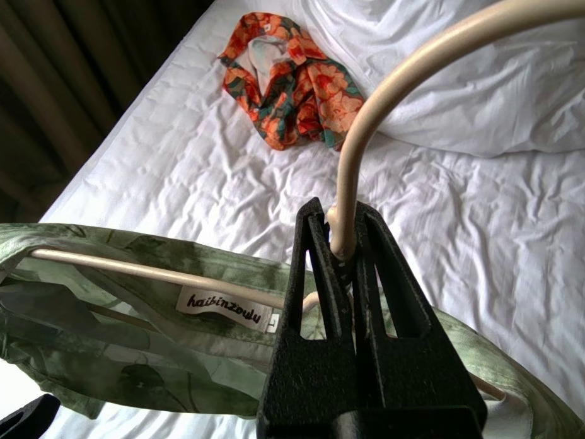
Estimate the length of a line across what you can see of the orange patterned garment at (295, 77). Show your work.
True size ≈ 22.4 cm
Endpoints: (253, 123), (321, 51)
Apparent size = √((321 − 253)² + (123 − 51)²) = 99 px
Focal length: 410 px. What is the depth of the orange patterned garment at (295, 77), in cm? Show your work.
Depth = focal length × true size / apparent size = 410 × 22.4 / 99 = 92.8 cm
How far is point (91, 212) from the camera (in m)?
0.859
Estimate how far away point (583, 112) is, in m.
0.819
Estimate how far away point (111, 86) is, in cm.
163.0
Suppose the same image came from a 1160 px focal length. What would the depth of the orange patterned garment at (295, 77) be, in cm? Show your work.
Depth = focal length × true size / apparent size = 1160 × 22.4 / 99 = 262.5 cm
